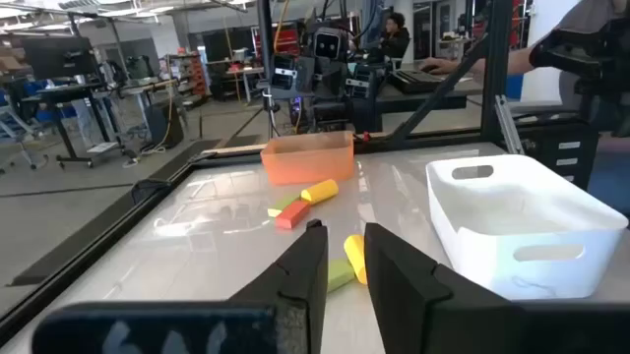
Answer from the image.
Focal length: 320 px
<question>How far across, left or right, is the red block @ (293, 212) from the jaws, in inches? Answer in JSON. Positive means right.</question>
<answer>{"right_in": -1.8}</answer>
